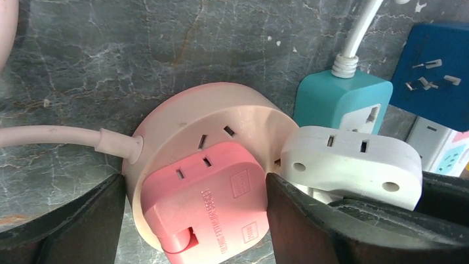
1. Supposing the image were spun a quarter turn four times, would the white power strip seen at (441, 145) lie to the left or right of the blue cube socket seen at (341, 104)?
right
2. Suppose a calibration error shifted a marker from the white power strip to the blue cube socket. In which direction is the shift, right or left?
left
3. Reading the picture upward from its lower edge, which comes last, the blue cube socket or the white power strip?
the blue cube socket
